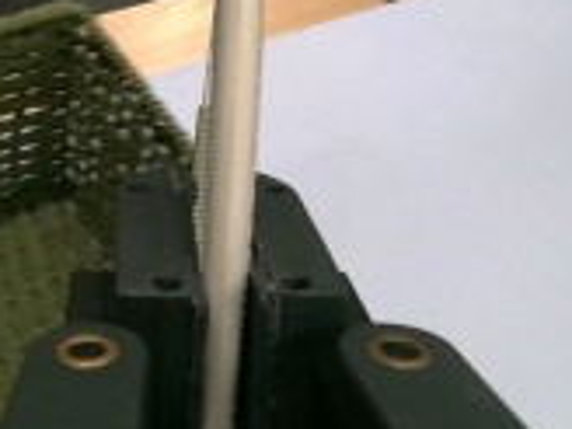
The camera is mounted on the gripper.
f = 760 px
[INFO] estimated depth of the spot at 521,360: 41.6 cm
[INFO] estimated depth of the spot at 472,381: 7.3 cm
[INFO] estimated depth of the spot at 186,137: 28.7 cm
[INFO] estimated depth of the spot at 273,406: 8.4 cm
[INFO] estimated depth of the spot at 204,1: 59.2 cm
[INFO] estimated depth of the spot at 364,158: 48.8 cm
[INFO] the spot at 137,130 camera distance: 31.1 cm
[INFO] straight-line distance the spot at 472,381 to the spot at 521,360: 36.1 cm
